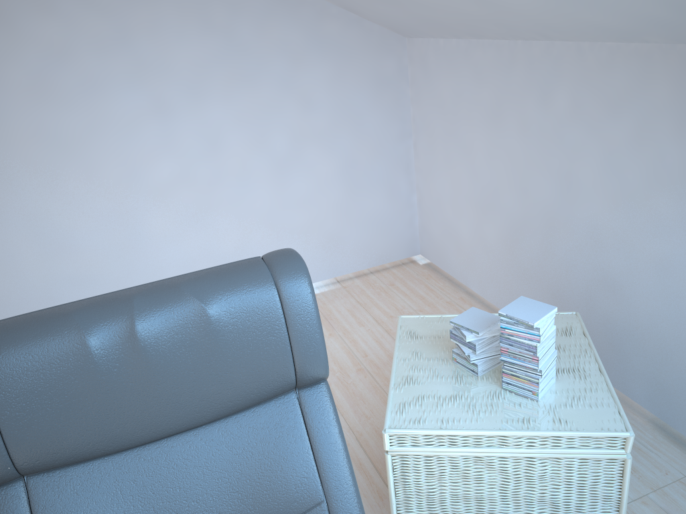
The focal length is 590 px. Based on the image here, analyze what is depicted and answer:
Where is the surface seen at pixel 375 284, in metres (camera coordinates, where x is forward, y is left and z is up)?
(3.97, -0.22, -0.18)

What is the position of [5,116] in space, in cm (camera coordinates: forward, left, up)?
(302, 172, 72)

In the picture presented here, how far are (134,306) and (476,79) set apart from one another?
240 centimetres

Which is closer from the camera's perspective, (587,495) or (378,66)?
(587,495)

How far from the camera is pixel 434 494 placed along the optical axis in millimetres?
1958

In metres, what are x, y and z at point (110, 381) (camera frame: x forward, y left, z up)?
(1.16, 0.46, -0.24)

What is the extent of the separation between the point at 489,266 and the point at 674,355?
1236mm

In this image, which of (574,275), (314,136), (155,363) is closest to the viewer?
(155,363)

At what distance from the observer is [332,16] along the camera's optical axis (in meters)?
3.45

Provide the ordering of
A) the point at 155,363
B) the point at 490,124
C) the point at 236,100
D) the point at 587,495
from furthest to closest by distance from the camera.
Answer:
the point at 236,100
the point at 490,124
the point at 587,495
the point at 155,363

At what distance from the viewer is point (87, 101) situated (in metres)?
3.13

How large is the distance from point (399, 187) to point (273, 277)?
9.24 feet

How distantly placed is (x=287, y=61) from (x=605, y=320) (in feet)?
7.24

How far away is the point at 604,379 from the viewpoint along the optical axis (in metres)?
1.98

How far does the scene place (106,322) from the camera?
1169 millimetres

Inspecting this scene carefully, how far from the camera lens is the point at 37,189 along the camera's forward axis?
319cm

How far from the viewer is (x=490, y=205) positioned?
128 inches

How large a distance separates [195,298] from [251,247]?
2554 mm

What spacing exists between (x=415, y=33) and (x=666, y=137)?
174 centimetres

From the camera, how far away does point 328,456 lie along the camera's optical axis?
49.8 inches

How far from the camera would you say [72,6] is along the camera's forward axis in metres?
2.97

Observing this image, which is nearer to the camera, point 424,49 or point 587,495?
point 587,495

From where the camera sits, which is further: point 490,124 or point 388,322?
point 388,322
